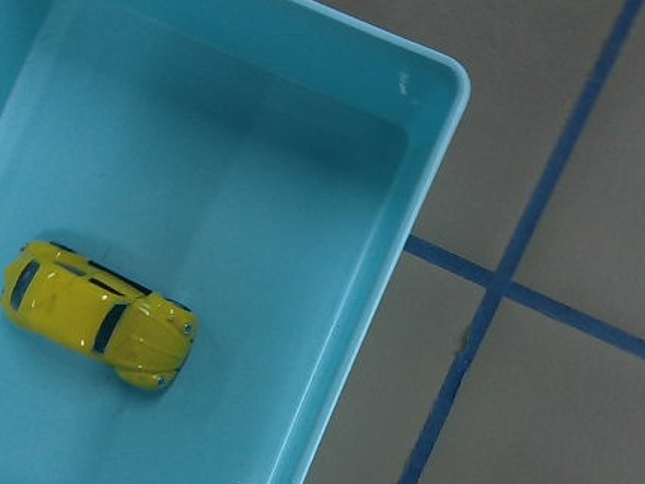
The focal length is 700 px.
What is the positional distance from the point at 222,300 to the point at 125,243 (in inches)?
2.53

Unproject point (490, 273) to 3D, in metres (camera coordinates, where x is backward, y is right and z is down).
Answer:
(-0.399, 0.097, 0.018)

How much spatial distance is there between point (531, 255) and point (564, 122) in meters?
0.08

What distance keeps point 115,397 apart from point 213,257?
0.10m

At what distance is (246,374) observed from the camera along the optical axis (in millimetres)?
394

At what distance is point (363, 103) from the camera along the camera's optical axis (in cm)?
39.2

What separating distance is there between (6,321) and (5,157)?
0.308 feet

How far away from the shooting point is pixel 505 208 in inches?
15.80

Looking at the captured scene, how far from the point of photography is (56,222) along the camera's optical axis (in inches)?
15.87

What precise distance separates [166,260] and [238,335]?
0.196ft

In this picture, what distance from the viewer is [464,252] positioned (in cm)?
40.0

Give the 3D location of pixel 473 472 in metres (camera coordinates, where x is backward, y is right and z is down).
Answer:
(-0.392, 0.087, 0.132)

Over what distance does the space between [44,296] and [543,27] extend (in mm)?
314

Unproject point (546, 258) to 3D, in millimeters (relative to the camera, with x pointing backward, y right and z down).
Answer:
(-399, 129, 10)

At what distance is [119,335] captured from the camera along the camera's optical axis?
0.36m

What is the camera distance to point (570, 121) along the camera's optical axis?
404mm

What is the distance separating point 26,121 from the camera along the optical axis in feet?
1.34

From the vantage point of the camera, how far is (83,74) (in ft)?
1.34
